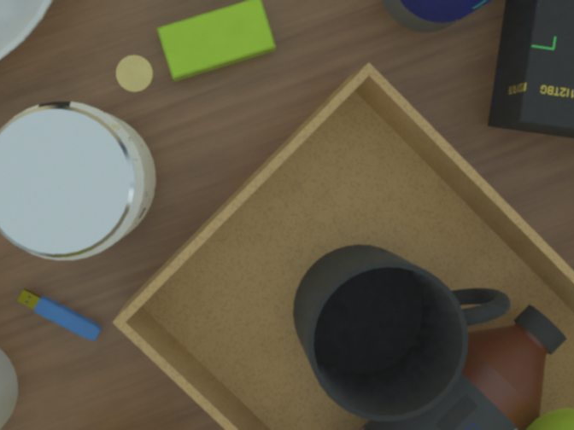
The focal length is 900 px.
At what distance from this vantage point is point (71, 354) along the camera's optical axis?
0.567 m

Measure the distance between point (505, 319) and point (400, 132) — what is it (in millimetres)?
140

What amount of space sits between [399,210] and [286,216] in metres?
0.072

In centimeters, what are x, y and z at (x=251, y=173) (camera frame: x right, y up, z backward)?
(-2.2, 2.6, -56.9)

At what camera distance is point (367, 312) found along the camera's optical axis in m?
0.572

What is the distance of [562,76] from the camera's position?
0.515m

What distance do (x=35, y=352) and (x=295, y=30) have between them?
0.852 feet

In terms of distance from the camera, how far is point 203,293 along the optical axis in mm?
568

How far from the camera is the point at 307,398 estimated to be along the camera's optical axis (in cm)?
57.6

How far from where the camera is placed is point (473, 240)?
578 millimetres

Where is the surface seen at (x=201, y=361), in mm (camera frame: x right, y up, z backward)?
(-54, -92, -570)

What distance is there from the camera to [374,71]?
1.625ft

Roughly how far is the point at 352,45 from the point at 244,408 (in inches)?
9.35

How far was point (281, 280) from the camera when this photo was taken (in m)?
0.571

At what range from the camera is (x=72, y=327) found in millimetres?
554

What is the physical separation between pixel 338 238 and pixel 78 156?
0.615ft

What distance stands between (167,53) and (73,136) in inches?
4.38

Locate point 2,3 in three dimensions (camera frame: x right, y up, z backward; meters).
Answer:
(-0.171, 0.127, -0.542)
